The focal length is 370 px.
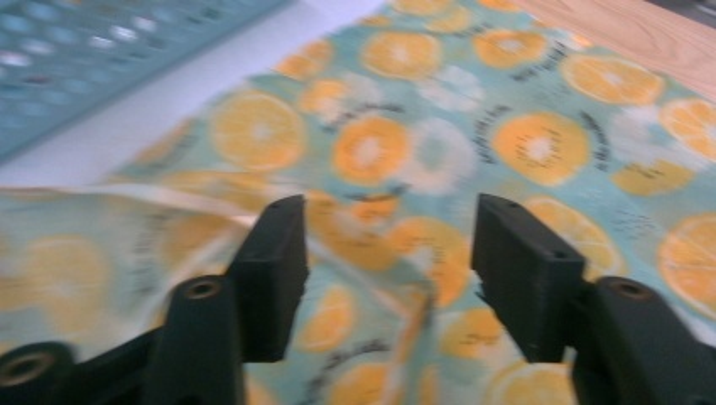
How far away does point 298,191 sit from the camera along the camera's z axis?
0.208 metres

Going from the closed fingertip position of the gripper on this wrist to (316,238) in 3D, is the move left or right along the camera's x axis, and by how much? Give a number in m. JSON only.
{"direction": "left", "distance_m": 0.030}

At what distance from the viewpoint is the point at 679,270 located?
16.4 cm

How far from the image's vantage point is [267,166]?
220mm

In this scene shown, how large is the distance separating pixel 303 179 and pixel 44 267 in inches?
6.03

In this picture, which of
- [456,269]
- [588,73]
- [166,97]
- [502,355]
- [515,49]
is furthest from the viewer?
[166,97]

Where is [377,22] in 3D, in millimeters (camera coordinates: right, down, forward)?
(15, -134, 274)

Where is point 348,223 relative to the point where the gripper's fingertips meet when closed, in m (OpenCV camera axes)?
(-0.013, 0.005, 0.083)

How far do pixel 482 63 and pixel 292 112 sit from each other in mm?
128

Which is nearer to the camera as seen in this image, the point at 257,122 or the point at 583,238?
the point at 583,238

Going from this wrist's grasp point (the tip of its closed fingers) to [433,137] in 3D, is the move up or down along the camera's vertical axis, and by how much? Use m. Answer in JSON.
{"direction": "up", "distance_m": 0.045}

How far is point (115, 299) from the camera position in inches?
7.48

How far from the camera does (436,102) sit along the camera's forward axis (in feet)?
0.761

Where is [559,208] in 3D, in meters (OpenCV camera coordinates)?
(0.104, 0.003, 0.187)

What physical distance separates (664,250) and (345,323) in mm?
151

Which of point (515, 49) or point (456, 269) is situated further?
point (515, 49)

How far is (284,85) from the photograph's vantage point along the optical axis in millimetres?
253

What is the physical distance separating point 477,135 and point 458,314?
106mm

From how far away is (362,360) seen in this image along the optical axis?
16.0cm

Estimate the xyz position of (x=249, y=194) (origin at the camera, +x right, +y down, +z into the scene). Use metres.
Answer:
(-0.061, -0.004, 0.208)

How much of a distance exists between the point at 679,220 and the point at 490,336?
0.109 meters

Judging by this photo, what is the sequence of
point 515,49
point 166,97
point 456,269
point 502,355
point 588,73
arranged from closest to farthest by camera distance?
point 502,355 → point 456,269 → point 588,73 → point 515,49 → point 166,97

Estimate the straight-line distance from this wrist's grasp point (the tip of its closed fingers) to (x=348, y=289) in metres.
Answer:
0.072

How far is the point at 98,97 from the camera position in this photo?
25.7 cm

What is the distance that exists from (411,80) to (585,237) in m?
0.140

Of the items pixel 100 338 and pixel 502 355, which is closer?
pixel 502 355

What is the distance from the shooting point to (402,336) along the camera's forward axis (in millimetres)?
163
